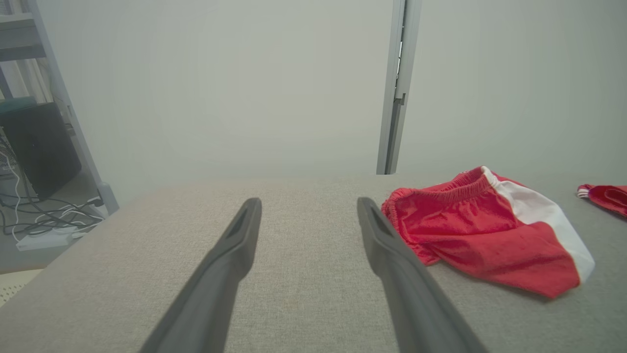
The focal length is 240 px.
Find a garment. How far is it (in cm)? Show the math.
Position in the image: (480, 236)
Opposite edges: (476, 278), (503, 177)
Size in pixels = sqrt((503 - 476)^2 + (278 - 177)^2) = 105 px
Physical size: about 11.3 cm
Distance = focal length * physical size / size in pixels = 240 * 11.3 / 105 = 25.8 cm
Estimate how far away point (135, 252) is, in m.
0.304
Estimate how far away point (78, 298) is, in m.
0.244
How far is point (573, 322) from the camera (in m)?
0.201
